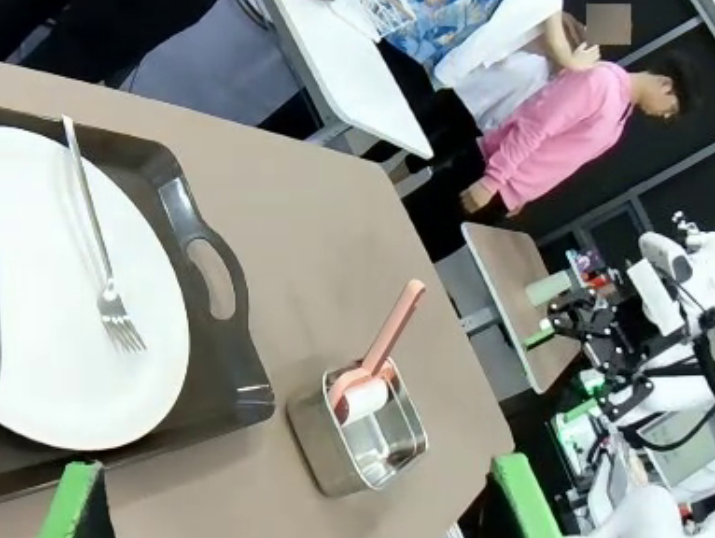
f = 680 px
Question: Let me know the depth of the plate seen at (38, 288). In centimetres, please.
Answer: Approx. 44.2 cm

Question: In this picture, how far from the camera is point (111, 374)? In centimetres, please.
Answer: Approx. 46.0 cm

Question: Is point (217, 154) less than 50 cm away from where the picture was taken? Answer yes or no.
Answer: No

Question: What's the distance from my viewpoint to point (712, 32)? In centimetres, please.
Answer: Approx. 349.3 cm

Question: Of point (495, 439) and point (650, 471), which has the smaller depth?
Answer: Point (495, 439)

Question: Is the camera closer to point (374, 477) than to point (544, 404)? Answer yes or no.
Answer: Yes

